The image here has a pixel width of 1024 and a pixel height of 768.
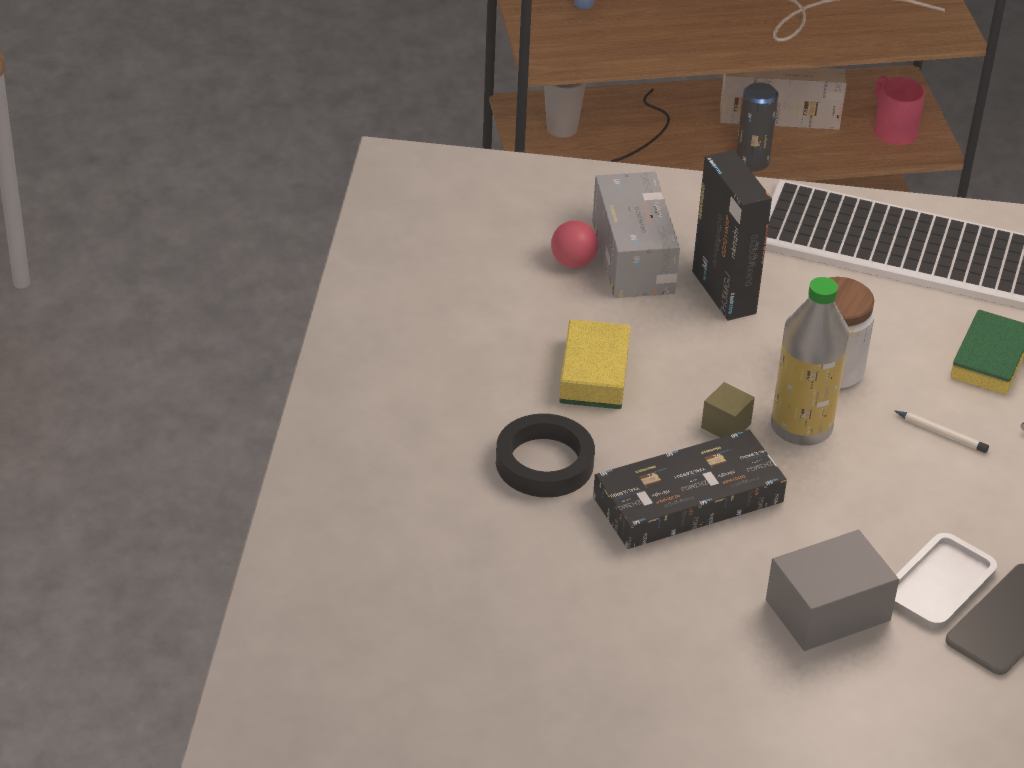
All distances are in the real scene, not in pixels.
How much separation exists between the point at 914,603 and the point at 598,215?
67.1cm

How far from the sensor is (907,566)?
2531mm

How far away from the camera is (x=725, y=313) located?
9.290ft

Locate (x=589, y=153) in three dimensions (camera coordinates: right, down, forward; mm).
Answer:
(119, -355, 3734)

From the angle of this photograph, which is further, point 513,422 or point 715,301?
point 715,301

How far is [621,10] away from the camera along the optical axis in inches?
143.75

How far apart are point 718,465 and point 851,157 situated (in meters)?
1.269

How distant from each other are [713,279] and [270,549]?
2.130 feet

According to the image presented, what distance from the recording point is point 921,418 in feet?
8.870

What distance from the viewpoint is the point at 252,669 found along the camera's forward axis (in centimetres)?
240.9

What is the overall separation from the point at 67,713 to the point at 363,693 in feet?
3.785

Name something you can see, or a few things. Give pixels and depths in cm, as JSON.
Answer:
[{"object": "sponge", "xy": [990, 352], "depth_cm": 276.6}, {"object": "block", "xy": [727, 411], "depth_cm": 265.6}]

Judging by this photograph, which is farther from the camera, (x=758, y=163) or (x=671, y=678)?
(x=758, y=163)

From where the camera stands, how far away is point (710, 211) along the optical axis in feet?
9.197

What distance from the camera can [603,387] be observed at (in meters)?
2.691

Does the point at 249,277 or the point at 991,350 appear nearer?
the point at 991,350

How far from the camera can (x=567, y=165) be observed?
9.990 feet

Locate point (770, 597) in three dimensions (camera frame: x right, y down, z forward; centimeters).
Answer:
(26.6, 21.9, 249.0)
